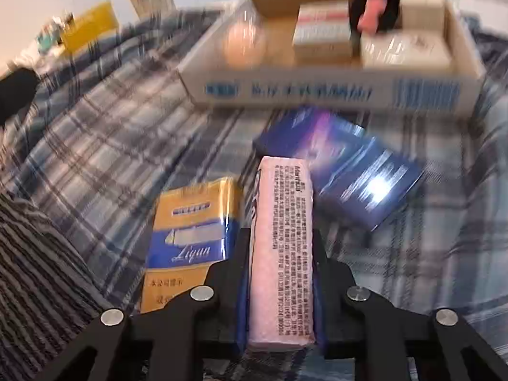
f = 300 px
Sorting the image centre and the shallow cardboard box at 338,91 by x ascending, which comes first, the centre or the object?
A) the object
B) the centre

B)

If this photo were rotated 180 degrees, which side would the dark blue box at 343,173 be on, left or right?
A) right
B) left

B)

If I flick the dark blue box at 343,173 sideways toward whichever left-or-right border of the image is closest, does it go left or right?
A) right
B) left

A)

